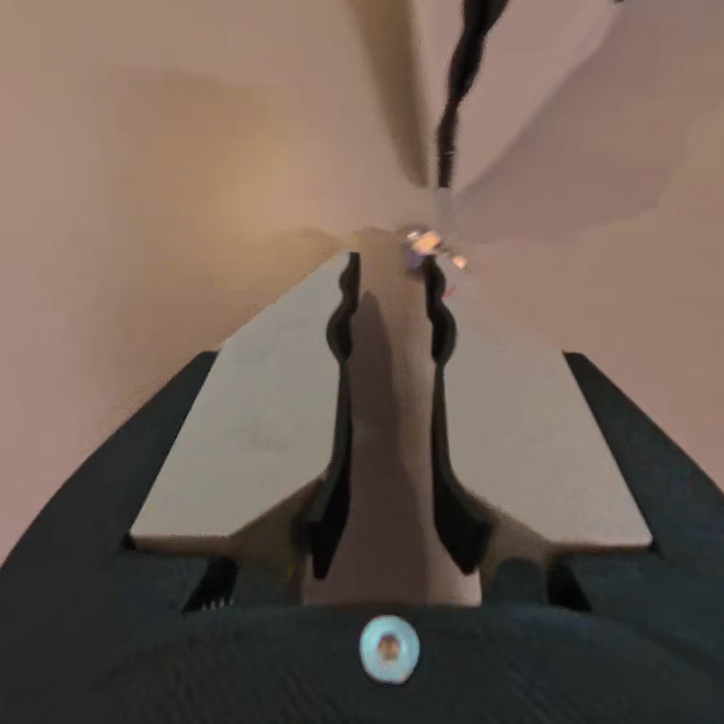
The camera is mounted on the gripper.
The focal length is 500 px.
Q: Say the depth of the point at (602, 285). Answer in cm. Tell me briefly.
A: Close to 16.9cm.
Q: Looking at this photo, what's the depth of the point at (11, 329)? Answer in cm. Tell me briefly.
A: Roughly 17.0cm.
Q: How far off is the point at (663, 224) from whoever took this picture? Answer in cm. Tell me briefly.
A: Depth: 17.0cm.
